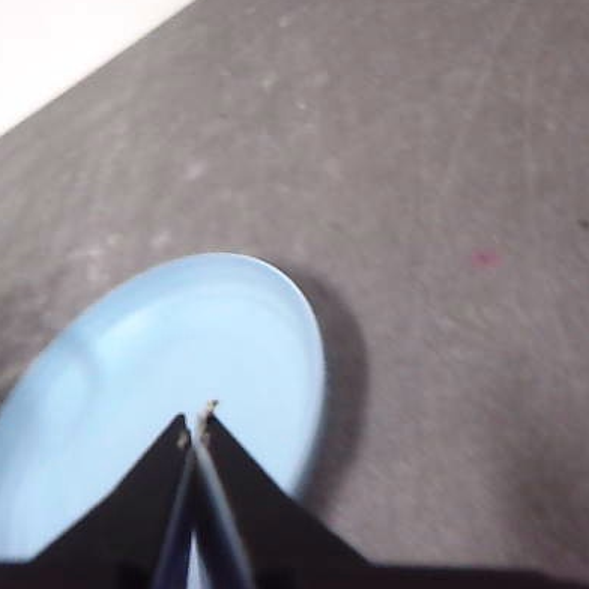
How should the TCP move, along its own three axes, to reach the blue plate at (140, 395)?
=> 28 mm to the left, then 99 mm down, then 192 mm forward
